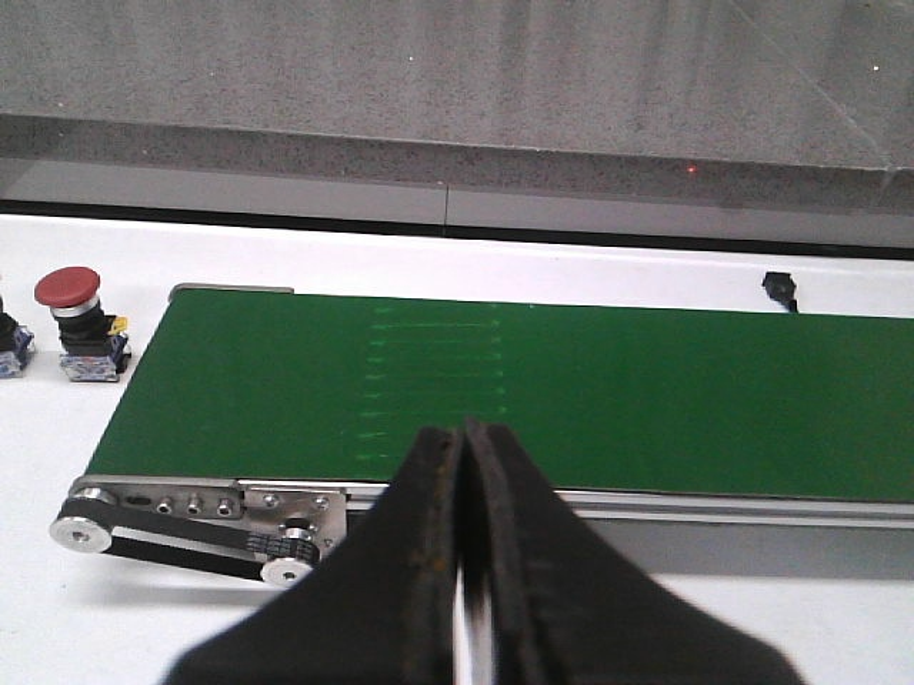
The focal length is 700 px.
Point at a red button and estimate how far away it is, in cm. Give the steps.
Pixel: (72, 286)
Opposite edges: (36, 287), (97, 287)
Size in pixels = 97 − 36 = 61 px
True size ≈ 3.7 cm
Depth = focal length × true size / size in pixels = 700 × 3.7 / 61 = 42.5 cm
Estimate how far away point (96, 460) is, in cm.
35.1
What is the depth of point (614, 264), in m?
0.63
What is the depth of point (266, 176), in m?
0.62
